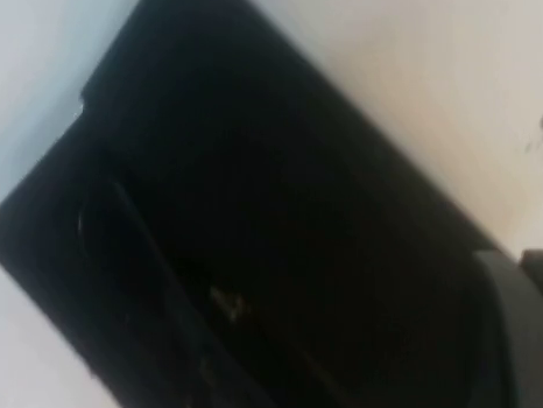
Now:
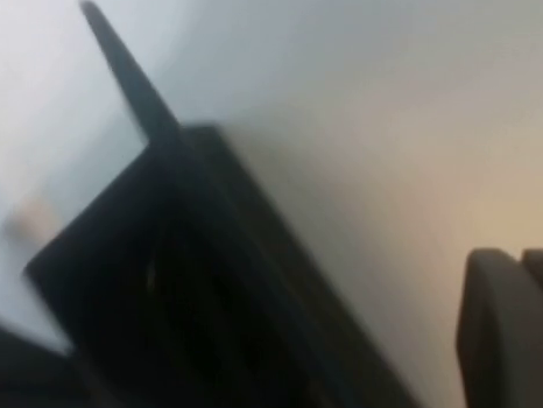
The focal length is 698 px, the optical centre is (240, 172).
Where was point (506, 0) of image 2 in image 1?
[353, 32]
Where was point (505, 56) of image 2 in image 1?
[352, 68]
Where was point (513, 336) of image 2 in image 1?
on the gripper
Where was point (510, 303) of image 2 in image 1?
on the gripper
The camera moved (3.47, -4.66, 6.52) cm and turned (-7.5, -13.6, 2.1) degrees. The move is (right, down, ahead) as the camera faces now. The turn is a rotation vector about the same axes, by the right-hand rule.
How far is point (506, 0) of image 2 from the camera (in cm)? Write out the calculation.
In image 1: (353, 32)
Lens distortion: small
With the camera's turn undone = (353, 32) rotated by (7.5, 13.6, -2.1) degrees = (534, -88)
Shift in y = -88 - 0 = -88 px
Pixels from centre = -88 - 172 = -260 px
Depth = (focal length · move down - pixels from centre · move ahead) / shift = (698 · (-4.66) - (-260) · 6.52) / (-88) = (-3252.68 - (-1695.2)) / (-88) = -1557.48 / (-88) = 17.7 cm
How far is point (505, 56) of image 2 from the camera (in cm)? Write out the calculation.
In image 1: (352, 68)
Lens distortion: small
With the camera's turn undone = (352, 68) rotated by (7.5, 13.6, -2.1) degrees = (533, -47)
Shift in y = -47 - 56 = -103 px
Pixels from centre = -47 - 172 = -219 px
Depth = (focal length · move down - pixels from centre · move ahead) / shift = (698 · (-4.66) - (-219) · 6.52) / (-103) = (-3252.68 - (-1427.88)) / (-103) = -1824.8 / (-103) = 17.7 cm
